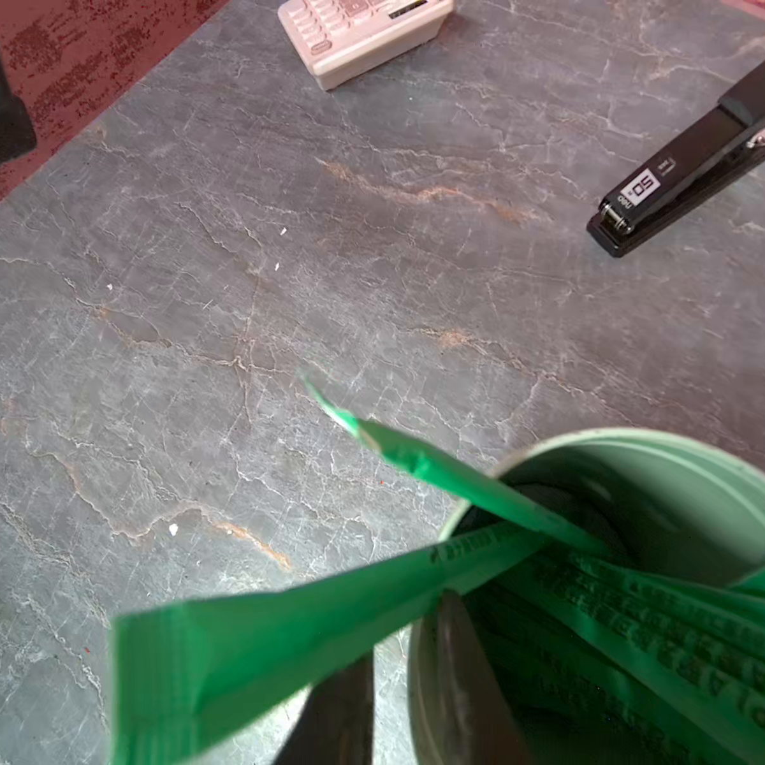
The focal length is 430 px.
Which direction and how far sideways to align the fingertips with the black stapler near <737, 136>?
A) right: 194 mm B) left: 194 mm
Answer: A) right: 194 mm
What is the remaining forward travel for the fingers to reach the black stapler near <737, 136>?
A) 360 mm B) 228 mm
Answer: B) 228 mm
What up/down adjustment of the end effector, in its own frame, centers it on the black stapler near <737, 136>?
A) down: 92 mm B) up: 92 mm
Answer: B) up: 92 mm
